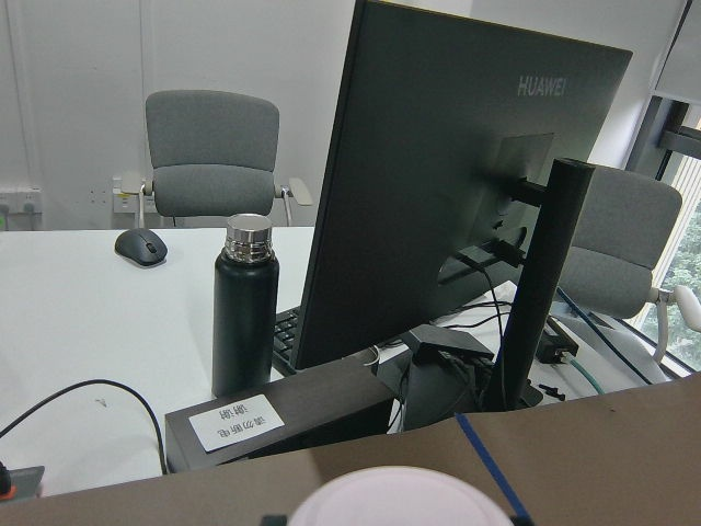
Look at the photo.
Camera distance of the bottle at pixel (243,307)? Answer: around 54.2 centimeters
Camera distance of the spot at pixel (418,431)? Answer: around 46.4 centimeters
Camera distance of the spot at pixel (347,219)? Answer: around 40.6 centimeters
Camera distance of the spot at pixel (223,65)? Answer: around 204.2 centimeters
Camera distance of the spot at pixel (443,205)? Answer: around 48.7 centimeters
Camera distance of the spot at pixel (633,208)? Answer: around 145.5 centimeters
